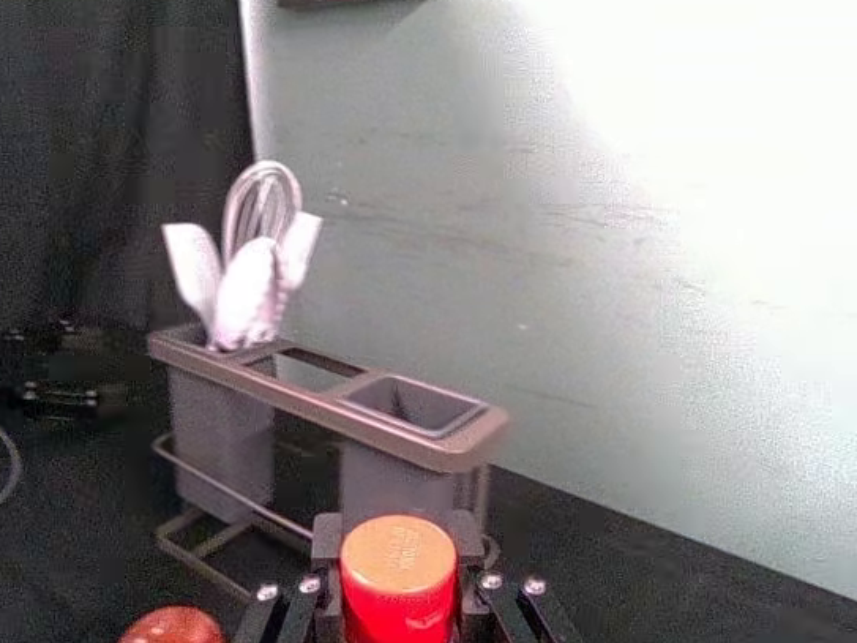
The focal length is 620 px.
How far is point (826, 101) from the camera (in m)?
0.594
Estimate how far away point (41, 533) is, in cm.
45.8
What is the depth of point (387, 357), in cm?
102.8
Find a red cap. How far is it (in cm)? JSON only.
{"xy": [398, 586], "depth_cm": 12.7}
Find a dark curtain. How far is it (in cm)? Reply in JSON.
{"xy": [37, 116], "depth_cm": 82.8}
